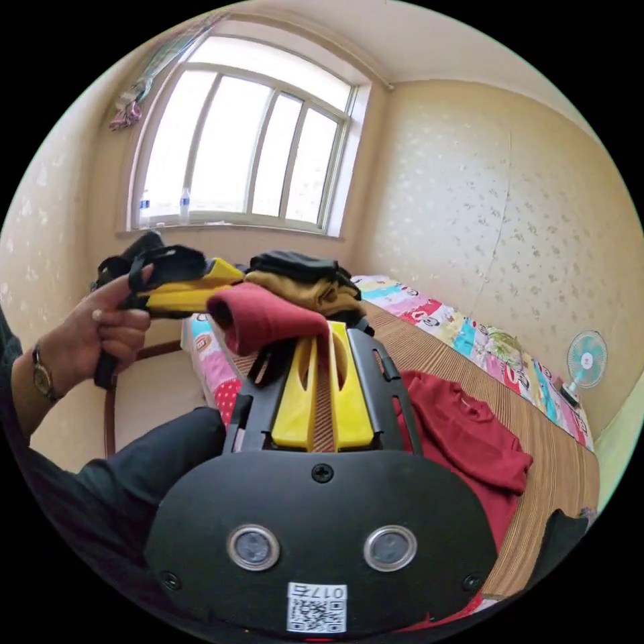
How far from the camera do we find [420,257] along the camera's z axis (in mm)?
1623

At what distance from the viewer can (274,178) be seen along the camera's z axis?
132.0 cm

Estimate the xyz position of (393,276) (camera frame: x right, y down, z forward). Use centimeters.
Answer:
(74.6, -54.6, 187.5)

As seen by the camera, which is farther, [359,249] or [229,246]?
[359,249]

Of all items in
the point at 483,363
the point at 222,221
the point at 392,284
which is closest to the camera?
the point at 483,363

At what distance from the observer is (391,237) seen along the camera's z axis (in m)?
1.775

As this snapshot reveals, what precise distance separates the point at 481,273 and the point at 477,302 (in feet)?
0.834

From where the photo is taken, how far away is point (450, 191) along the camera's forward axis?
120.6 cm

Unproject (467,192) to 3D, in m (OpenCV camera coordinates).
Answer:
(1.271, -1.193, 1.094)

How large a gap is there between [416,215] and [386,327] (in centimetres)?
138.3

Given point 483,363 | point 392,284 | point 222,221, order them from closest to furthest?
point 483,363 → point 222,221 → point 392,284

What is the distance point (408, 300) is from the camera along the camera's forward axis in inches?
54.84

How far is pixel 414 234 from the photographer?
159.9cm

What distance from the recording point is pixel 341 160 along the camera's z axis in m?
1.547

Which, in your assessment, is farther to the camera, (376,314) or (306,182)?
(306,182)

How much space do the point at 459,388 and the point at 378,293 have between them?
94.5 centimetres

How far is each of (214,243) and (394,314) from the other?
140.1 cm

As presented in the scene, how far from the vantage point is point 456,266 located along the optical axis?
139.1cm

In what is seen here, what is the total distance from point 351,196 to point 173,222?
1710 mm

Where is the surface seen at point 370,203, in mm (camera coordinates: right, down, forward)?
(535, -1400, 1814)

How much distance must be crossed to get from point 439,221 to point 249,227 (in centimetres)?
168.4

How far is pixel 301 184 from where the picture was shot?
5.001 feet
